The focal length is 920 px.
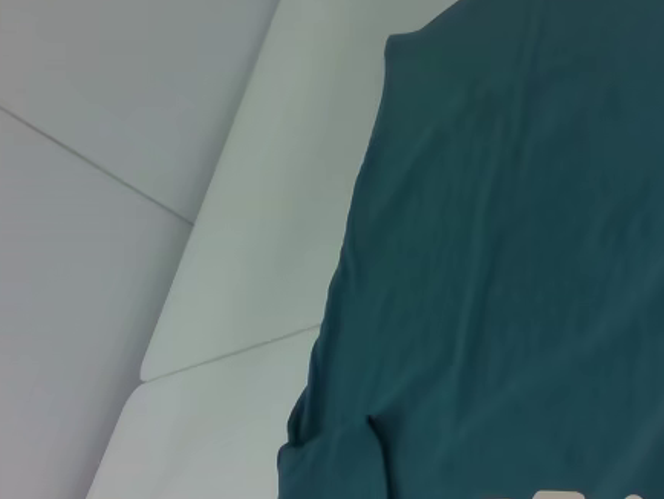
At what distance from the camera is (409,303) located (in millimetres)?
619

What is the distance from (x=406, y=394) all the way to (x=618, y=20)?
0.27 meters

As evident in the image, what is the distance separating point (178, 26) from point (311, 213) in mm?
392

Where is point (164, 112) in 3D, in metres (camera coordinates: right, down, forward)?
(-0.192, -0.157, 1.056)

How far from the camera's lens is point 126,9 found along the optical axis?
1045 mm

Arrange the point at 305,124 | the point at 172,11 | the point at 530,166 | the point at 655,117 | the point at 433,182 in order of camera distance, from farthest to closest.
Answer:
the point at 172,11 > the point at 305,124 > the point at 433,182 > the point at 530,166 > the point at 655,117

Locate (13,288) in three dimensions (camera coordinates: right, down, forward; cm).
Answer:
(-31.7, 3.9, 91.5)

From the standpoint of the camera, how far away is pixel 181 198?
3.439ft

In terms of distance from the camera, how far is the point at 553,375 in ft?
1.58

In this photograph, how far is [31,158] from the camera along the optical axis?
94.8 centimetres

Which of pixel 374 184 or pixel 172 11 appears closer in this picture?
pixel 374 184

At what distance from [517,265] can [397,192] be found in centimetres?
17.7

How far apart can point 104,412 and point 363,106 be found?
1.346 feet

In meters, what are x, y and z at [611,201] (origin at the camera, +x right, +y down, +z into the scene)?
(0.152, -0.026, 0.513)

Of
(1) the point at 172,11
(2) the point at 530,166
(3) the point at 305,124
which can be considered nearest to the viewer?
(2) the point at 530,166

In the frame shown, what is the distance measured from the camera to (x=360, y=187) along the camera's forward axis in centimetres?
75.6

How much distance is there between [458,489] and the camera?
1.625 feet

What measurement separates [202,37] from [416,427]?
0.69 meters

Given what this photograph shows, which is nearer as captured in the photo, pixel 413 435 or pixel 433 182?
pixel 413 435

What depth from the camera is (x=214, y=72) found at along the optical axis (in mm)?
1108

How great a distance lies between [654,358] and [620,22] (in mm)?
251

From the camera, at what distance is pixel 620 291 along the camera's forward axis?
47.2 cm

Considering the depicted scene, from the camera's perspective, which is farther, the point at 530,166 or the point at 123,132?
the point at 123,132
